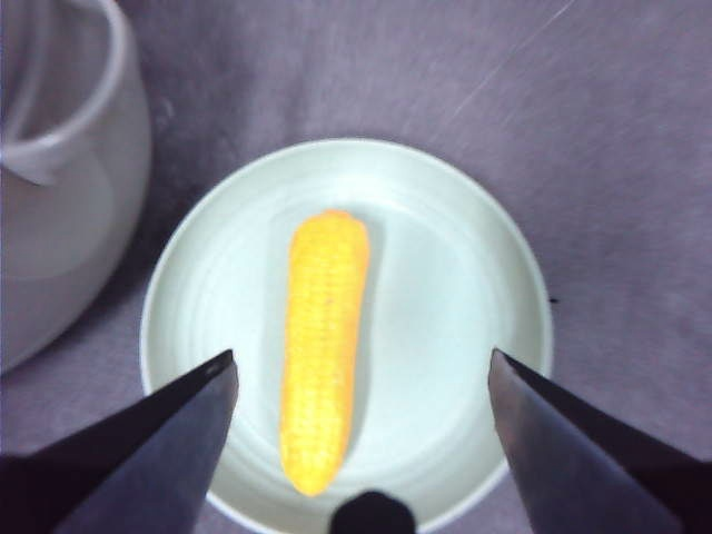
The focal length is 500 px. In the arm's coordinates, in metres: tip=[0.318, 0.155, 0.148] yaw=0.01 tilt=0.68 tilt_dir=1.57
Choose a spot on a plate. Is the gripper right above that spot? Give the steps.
Plate: pixel (456, 289)
Spot straight below the gripper: (360, 393)
Offset right in the image ≈ 0.052 m
Offset up in the image ≈ 0.054 m
Image right, in the arm's axes = (cos(yaw), sin(yaw)) = (cos(0.01), sin(0.01)) = (1.000, 0.010)
Image up, in the arm's axes = (-sin(yaw), cos(yaw)) = (-0.010, 1.000)
Move = offset right * image right + offset up * image up = 0.052 * (1.000, 0.010) + 0.054 * (-0.010, 1.000) = (0.051, 0.055) m
Goal = tip + move = (0.318, 0.155) + (0.051, 0.055) = (0.369, 0.210) m
Length of the move = sqrt(0.051^2 + 0.055^2) = 0.075 m
Lined up (within 0.02 m)? 0.075 >= 0.02, so no
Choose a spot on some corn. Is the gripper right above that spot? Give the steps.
Corn: pixel (329, 244)
Spot straight below the gripper: (360, 393)
Offset right in the image ≈ -0.016 m
Offset up in the image ≈ 0.066 m
Image right, in the arm's axes = (cos(yaw), sin(yaw)) = (cos(0.01), sin(0.01)) = (1.000, 0.010)
Image up, in the arm's axes = (-sin(yaw), cos(yaw)) = (-0.010, 1.000)
Move = offset right * image right + offset up * image up = -0.016 * (1.000, 0.010) + 0.066 * (-0.010, 1.000) = (-0.017, 0.066) m
Goal = tip + move = (0.318, 0.155) + (-0.017, 0.066) = (0.301, 0.221) m
Length of the move = sqrt((-0.017)^2 + 0.066^2) = 0.068 m
Lined up (within 0.02 m)? 0.068 >= 0.02, so no
